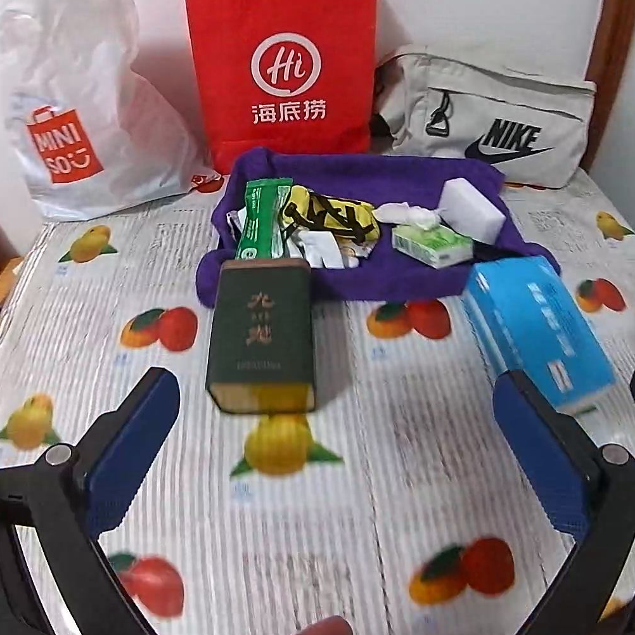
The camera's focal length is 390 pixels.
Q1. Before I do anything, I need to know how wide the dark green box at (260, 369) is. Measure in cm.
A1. Roughly 7.7 cm

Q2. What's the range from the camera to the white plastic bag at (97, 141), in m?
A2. Roughly 0.360 m

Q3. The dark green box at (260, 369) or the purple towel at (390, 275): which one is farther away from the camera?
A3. The purple towel

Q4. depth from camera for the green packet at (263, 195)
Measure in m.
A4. Roughly 0.423 m

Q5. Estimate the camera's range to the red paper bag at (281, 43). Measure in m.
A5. Roughly 0.410 m

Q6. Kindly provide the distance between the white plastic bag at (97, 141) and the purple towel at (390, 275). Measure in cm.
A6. Roughly 34.9 cm

